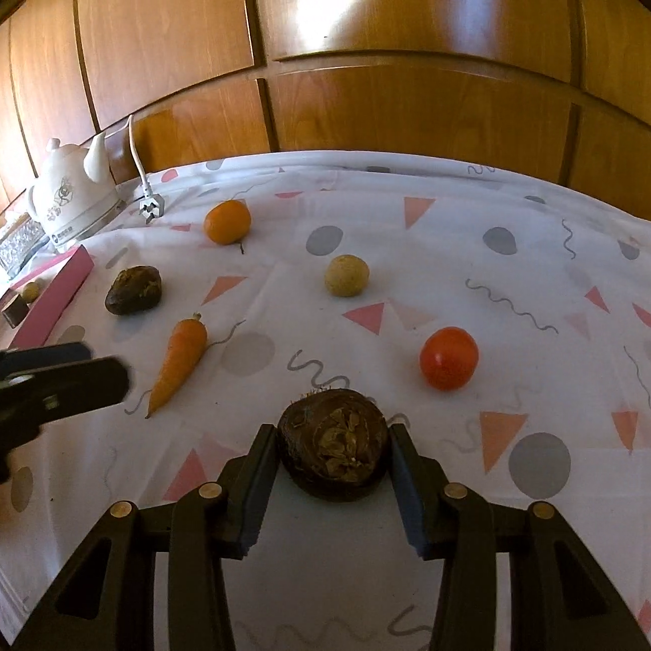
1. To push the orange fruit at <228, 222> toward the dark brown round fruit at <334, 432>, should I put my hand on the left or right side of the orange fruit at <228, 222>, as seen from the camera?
left
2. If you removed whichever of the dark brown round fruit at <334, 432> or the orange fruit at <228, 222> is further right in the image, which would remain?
the orange fruit
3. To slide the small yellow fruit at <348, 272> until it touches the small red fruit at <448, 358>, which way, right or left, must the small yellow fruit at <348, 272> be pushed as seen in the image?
right
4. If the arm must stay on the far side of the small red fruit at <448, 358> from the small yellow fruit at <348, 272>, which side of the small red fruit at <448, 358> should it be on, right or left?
right
